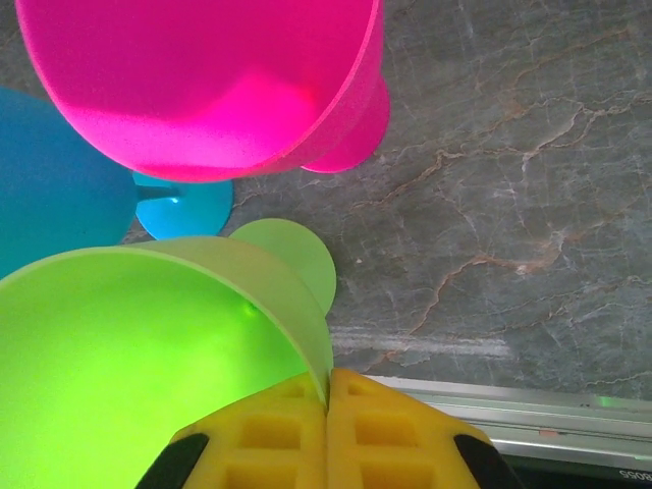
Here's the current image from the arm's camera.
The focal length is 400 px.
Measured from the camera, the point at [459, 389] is 251 mm away.
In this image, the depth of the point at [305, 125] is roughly 185 mm.
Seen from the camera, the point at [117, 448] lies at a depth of 113 mm.
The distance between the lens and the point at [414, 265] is 246 mm.
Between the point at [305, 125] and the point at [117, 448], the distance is 143 mm.
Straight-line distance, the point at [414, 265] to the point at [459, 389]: 85 mm.
